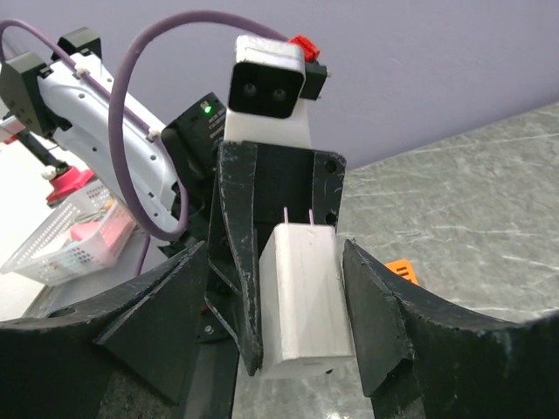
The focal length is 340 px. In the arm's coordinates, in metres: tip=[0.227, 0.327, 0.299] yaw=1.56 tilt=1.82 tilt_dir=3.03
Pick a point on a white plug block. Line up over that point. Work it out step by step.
White plug block: pixel (307, 340)
Going straight down, the gripper lands at: (273, 250)
Error right in the picture ~ 0.009 m
Error up in the picture ~ -0.037 m
Picture right, in the arm's axes = (cos(yaw), sin(yaw)) = (cos(1.56), sin(1.56)) = (0.011, 1.000)
Picture up, in the arm's axes = (-sin(yaw), cos(yaw)) = (-1.000, 0.011)
Move = error right * picture right + error up * picture up = 0.009 * (0.011, 1.000) + (-0.037) * (-1.000, 0.011) = (0.037, 0.009) m
Goal = tip + move = (0.227, 0.327) + (0.037, 0.009) = (0.264, 0.336) m
Length of the move = sqrt(0.037**2 + 0.009**2) = 0.038 m
Lined up to begin with (within 0.02 m)? 0.038 >= 0.02, so no
